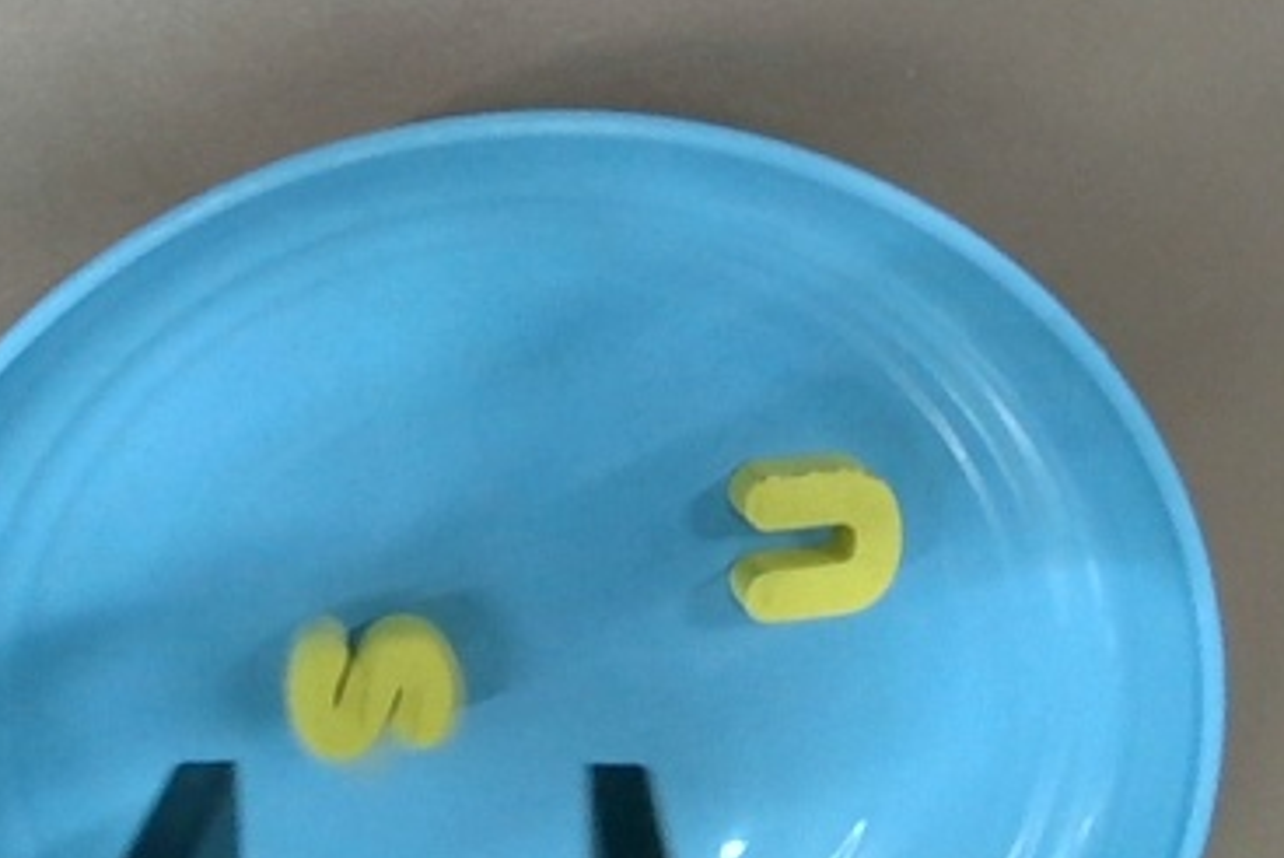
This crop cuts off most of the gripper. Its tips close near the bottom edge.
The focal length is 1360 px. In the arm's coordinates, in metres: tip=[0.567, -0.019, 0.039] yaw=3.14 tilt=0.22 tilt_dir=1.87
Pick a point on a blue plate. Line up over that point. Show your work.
Blue plate: pixel (449, 369)
Going straight down, the gripper lands at: (407, 697)
Gap right in the picture ~ 0.008 m
Gap up in the picture ~ 0.046 m
Picture right, in the arm's axes = (cos(yaw), sin(yaw)) = (cos(3.14), sin(3.14)) = (-1.000, 0.002)
Picture up, in the arm's axes = (-sin(yaw), cos(yaw)) = (-0.002, -1.000)
Move = gap right * picture right + gap up * picture up = 0.008 * (-1.000, 0.002) + 0.046 * (-0.002, -1.000) = (-0.008, -0.046) m
Goal = tip + move = (0.567, -0.019) + (-0.008, -0.046) = (0.559, -0.065) m
Length of the move = sqrt((-0.008)**2 + (-0.046)**2) = 0.047 m
Lined up before moving (within 0.02 m)? 0.047 >= 0.02, so no
